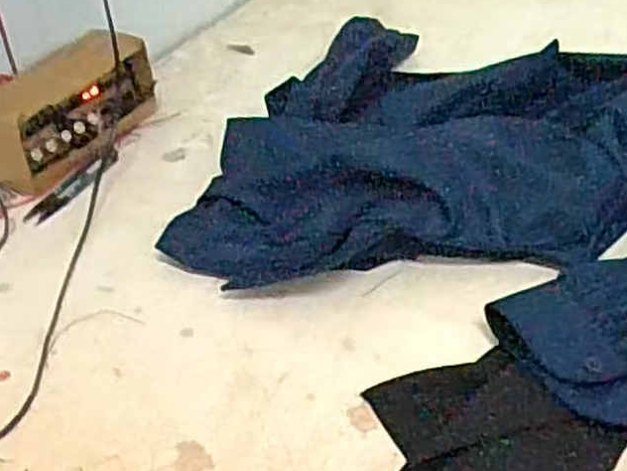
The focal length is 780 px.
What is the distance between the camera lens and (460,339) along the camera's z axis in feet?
1.688

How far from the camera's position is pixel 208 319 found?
0.548 m

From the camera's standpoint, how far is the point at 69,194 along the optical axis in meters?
0.678

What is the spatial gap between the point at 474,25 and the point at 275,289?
0.493 metres

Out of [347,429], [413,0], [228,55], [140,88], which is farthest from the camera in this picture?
[413,0]

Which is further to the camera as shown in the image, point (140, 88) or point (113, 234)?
point (140, 88)

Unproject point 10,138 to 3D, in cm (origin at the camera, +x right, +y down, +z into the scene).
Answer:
(-26.1, -8.3, 66.7)

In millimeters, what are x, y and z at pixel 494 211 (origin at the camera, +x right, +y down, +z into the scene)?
(130, -17, 564)

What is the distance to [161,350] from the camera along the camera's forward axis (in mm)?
528

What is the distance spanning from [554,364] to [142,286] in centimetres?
29.4

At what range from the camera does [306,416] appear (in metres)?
0.475

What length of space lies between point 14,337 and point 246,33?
20.43 inches

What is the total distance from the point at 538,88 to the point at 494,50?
23.2 cm

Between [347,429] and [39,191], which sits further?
[39,191]

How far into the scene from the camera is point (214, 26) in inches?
37.76

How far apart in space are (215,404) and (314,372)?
0.220ft

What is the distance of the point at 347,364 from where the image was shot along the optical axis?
0.508 metres

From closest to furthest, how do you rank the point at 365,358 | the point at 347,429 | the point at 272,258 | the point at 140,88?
the point at 347,429 → the point at 365,358 → the point at 272,258 → the point at 140,88

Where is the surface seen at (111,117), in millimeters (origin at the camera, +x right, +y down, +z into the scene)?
(-196, -114, 755)

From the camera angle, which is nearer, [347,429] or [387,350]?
[347,429]

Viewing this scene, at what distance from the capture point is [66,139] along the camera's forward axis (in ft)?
2.337

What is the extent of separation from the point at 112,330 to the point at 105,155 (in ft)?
0.773

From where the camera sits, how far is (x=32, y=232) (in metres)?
0.639
